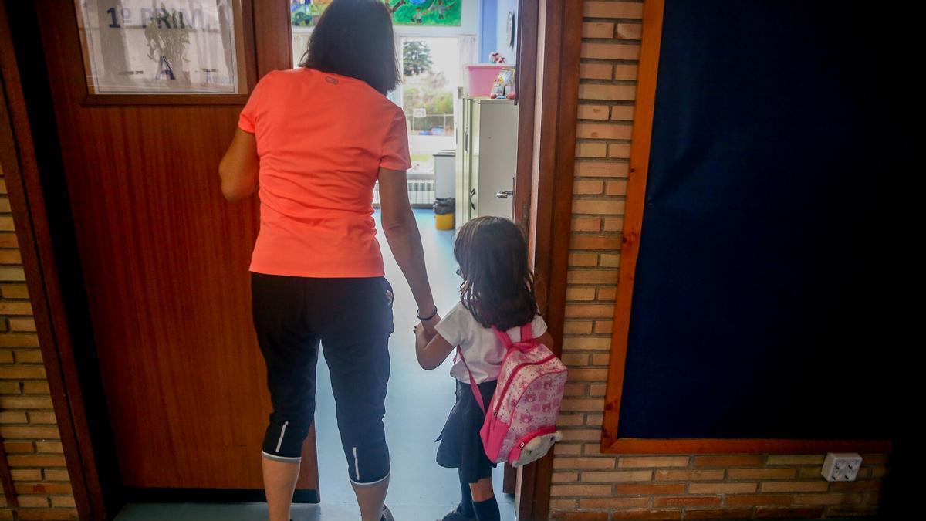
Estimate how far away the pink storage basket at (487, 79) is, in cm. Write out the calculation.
Edges: (466, 68), (513, 68)
True size ≈ 36.3 cm
Apparent size = 513 - 466 = 47 px
Focal length ≈ 560 px
Distance from the camera = focal length × true size / apparent size = 560 × 36.3 / 47 = 432.5 cm
